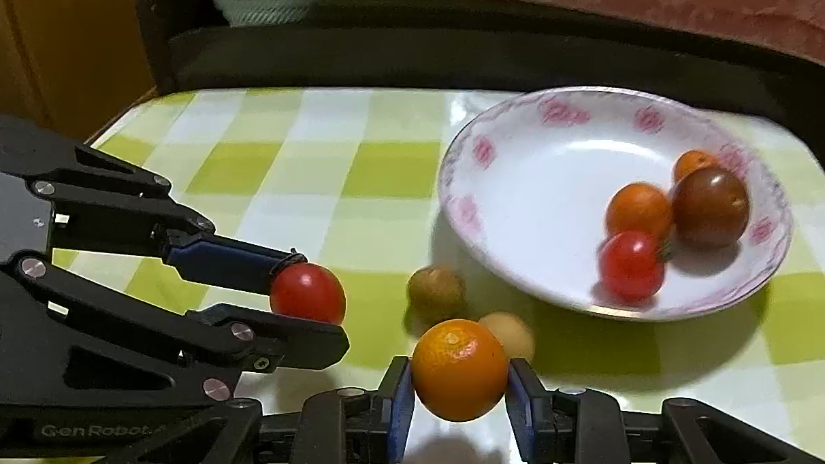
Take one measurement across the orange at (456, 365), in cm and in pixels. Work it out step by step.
Actual size ≈ 2.7 cm
Endpoints: (435, 326), (483, 413)
Size in the image = √((483 - 435)² + (413 - 326)²) = 99 px
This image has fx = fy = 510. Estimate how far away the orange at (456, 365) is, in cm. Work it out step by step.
Depth = focal length · actual size / size in the image = 510 · 2.7 / 99 = 13.9 cm
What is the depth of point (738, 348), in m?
0.205
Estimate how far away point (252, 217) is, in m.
0.278
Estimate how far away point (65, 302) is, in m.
0.088
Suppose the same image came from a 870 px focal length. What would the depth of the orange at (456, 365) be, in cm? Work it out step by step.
Depth = focal length · actual size / size in the image = 870 · 2.7 / 99 = 23.7 cm
